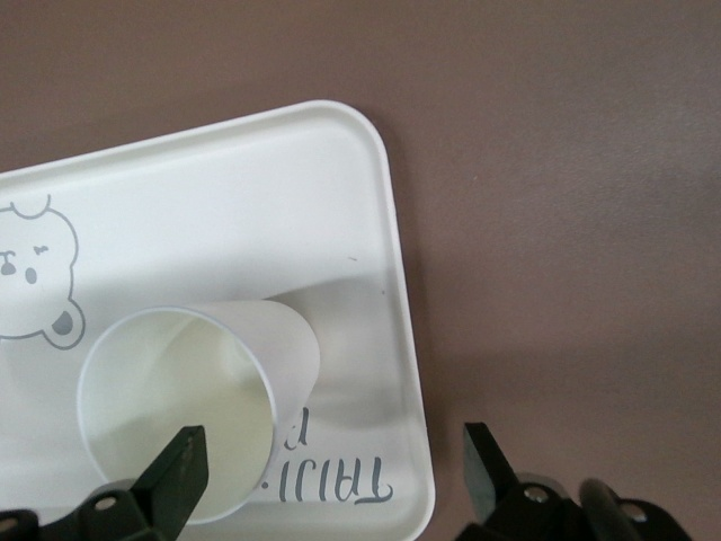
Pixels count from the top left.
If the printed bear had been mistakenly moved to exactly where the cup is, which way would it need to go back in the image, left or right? left
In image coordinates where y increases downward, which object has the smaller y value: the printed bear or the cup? the printed bear
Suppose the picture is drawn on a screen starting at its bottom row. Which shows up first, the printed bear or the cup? the cup
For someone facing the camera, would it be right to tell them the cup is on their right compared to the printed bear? no
